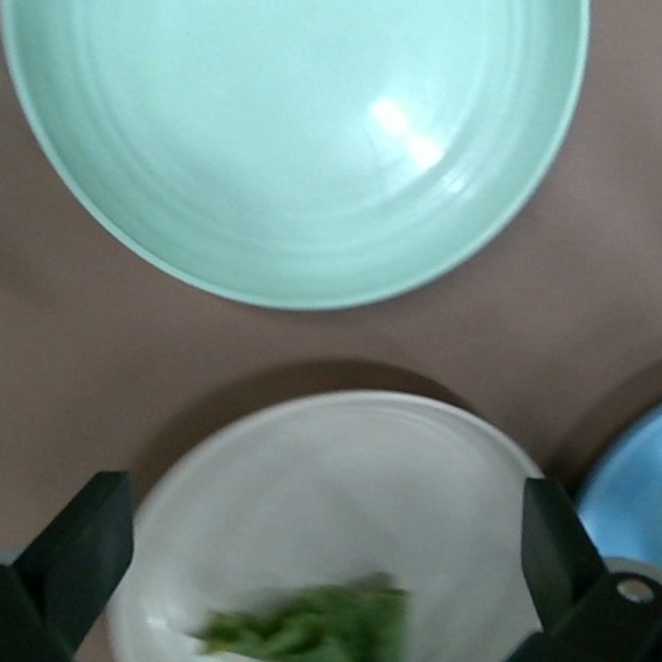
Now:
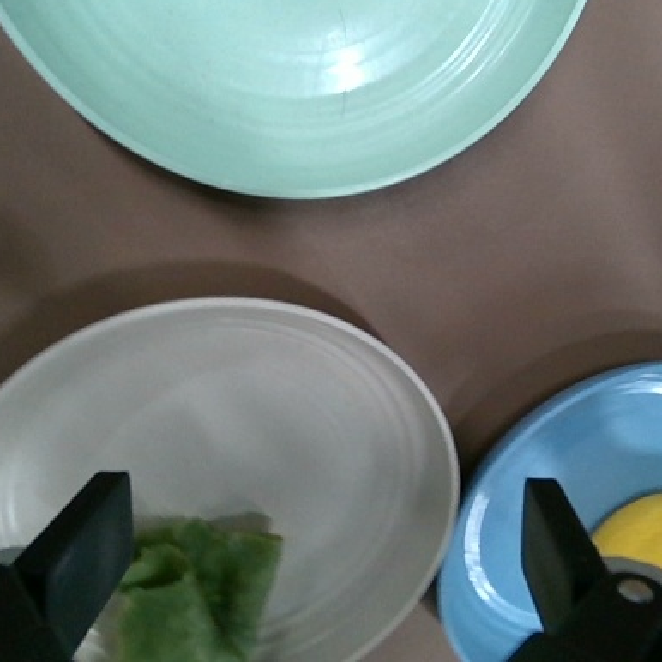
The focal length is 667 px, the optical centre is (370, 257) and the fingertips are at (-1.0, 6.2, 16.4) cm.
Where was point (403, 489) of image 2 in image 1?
[509, 530]
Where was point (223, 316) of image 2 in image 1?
[317, 410]
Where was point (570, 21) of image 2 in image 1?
[570, 96]
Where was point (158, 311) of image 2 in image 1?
[259, 417]
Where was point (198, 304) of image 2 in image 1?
[292, 406]
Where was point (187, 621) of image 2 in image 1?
out of view
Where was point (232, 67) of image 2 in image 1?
[284, 201]
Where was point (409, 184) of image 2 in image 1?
[459, 260]
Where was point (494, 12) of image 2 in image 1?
[502, 99]
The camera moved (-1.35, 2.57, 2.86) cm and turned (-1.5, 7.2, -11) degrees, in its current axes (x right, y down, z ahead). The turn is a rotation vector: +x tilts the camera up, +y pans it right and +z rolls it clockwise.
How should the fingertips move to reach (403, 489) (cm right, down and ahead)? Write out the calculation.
Match in image 1: (509, 530)
Lens distortion: small
Corrected for the turn = (509, 530) rotated by (1.5, -7.2, 11) degrees = (372, 520)
Parallax in x = 372 - 403 = -31 px
Pixels from centre = 372 - 370 = 2 px
Depth = (focal length * move right - pixels from centre * move ahead) / parallax = (667 * (-1.35) - 2 * 2.86) / (-31) = (-900.45 - 5.72) / (-31) = -906.17 / (-31) = 29.2 cm
Right of the camera = (x - centre x) * depth / focal length = (403 - 370) * 29.2 / 667 = 1.4 cm
Down from the camera = (y - centre y) * depth / focal length = (489 - 257) * 29.2 / 667 = 10.2 cm
Offset = (right, down, depth) - fingertips = (1.4, 10.2, 29.2) - (-1.0, 6.2, 16.4) = (2.4, 4.0, 12.8) cm
Between the fingers? no
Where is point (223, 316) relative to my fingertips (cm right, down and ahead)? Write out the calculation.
Match in image 1: (317, 410)
Lens distortion: small
Corrected for the turn = (317, 410) rotated by (1.5, -7.2, 11) degrees = (205, 374)
Parallax in y = 374 - 316 = 58 px
Pixels from centre = 374 - 257 = 117 px
Depth = (focal length * move down - pixels from centre * move ahead) / parallax = (667 * 2.57 - 117 * 2.86) / 58 = (1714.19 - 334.62) / 58 = 1379.57 / 58 = 23.8 cm
Right of the camera = (x - centre x) * depth / focal length = (223 - 370) * 23.8 / 667 = -5.2 cm
Down from the camera = (y - centre y) * depth / focal length = (316 - 257) * 23.8 / 667 = 2.1 cm
Offset = (right, down, depth) - fingertips = (-5.2, 2.1, 23.8) - (-1.0, 6.2, 16.4) = (-4.2, -4.1, 7.4) cm
Between the fingers? no
